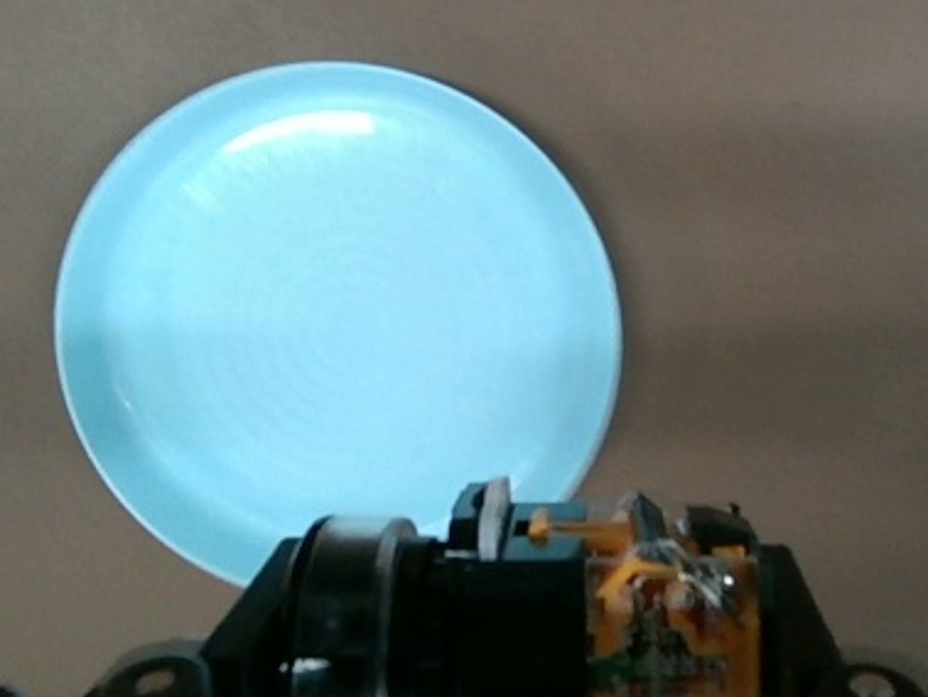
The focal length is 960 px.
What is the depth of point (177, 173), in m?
0.311
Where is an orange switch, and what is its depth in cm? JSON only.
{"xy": [612, 658], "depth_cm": 12.9}
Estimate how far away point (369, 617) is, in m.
0.129
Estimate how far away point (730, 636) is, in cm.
12.9
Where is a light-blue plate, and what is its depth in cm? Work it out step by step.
Pixel: (342, 305)
Opposite edges: (60, 374), (596, 240)
Size in the image = sqrt((596 - 60)^2 + (374 - 240)^2) = 552 px
Physical size: about 18.4 cm
Distance from the camera = focal length * physical size / size in the image = 960 * 18.4 / 552 = 32.0 cm
